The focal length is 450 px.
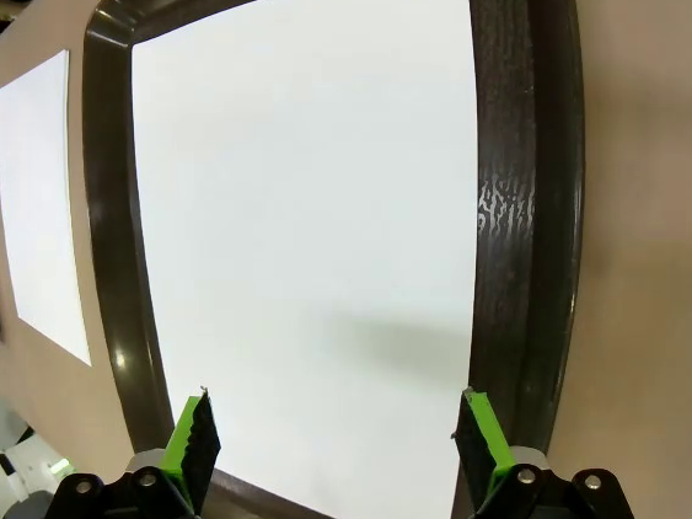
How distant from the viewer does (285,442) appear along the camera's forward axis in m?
0.25

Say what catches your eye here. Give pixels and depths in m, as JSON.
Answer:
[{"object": "sheet", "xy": [307, 235], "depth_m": 0.207}]

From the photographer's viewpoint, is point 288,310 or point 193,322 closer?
point 288,310

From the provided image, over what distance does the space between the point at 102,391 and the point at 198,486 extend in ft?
1.09

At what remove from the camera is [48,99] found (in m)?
0.33

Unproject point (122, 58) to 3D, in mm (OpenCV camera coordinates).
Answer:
(-146, -134, 246)

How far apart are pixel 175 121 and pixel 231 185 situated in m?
0.06

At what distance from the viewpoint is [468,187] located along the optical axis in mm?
165

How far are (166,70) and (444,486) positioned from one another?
0.27 meters

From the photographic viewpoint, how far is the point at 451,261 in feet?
0.57

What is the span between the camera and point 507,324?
166 mm

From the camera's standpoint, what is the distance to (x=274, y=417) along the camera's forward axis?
24.6 centimetres

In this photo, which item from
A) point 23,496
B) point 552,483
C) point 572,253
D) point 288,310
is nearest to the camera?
point 552,483

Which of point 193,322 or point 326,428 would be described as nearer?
point 326,428

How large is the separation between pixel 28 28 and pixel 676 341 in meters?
0.57

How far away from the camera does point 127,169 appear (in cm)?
26.4

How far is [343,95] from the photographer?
182 millimetres

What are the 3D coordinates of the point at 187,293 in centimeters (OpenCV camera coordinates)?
(-9.7, 2.0, 25.9)
